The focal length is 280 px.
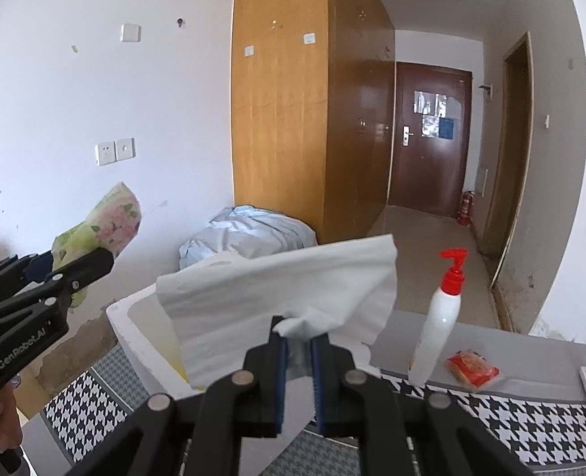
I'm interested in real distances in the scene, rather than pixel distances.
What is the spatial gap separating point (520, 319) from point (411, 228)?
185.7 centimetres

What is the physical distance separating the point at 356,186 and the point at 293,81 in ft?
3.21

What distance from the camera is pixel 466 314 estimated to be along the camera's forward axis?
4.969ft

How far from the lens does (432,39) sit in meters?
2.54

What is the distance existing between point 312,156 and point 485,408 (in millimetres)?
1279

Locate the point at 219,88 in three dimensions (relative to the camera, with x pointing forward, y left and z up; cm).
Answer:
(132.1, 40.6, 82.9)

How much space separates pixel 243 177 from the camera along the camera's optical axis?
158.5 centimetres

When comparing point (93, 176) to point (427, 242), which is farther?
point (427, 242)

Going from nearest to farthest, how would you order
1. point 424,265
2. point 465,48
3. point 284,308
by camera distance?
point 284,308, point 424,265, point 465,48

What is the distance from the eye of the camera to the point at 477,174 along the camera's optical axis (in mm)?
2829

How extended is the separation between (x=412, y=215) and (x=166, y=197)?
2.98m

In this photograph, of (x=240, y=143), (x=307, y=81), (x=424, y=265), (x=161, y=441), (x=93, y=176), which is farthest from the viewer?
(x=424, y=265)

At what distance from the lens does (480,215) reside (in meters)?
2.53

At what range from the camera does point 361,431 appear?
57 millimetres

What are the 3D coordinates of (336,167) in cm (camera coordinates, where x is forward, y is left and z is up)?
(149.1, -24.1, 39.5)

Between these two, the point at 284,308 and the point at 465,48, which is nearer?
the point at 284,308

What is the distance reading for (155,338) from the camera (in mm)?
246

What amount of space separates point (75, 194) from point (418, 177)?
143.06 inches

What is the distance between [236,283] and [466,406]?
0.36 m

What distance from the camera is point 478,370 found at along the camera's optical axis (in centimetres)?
29.5

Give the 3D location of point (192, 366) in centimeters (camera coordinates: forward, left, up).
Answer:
(12.2, 5.2, -6.4)

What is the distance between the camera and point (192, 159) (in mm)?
1292

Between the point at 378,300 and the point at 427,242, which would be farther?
the point at 427,242
